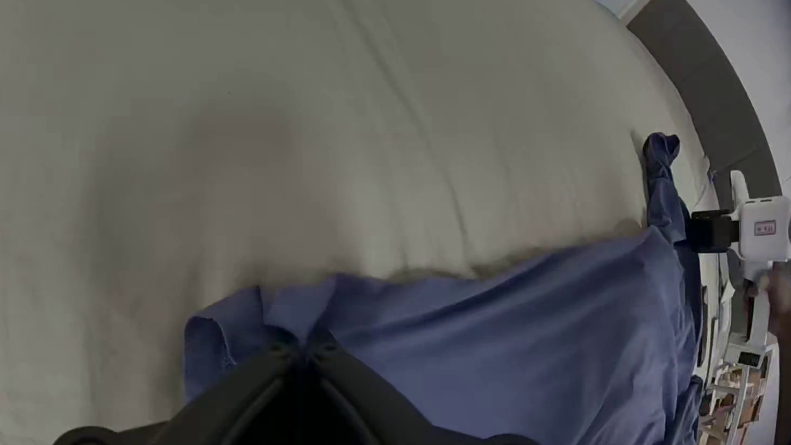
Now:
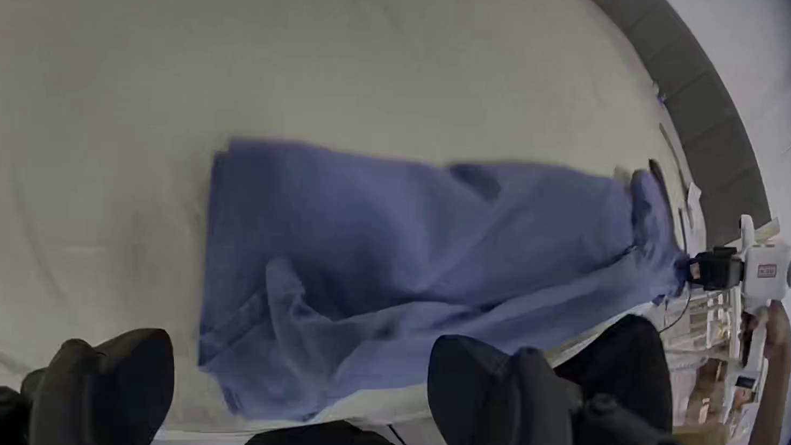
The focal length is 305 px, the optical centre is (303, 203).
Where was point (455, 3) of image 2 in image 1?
[562, 190]
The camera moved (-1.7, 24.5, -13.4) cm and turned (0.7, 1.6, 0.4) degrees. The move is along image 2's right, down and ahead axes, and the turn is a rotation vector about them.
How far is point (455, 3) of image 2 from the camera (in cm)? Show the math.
In image 1: (562, 190)
Lens distortion: too large to triangulate
Estimated depth ≈ 30.1 cm
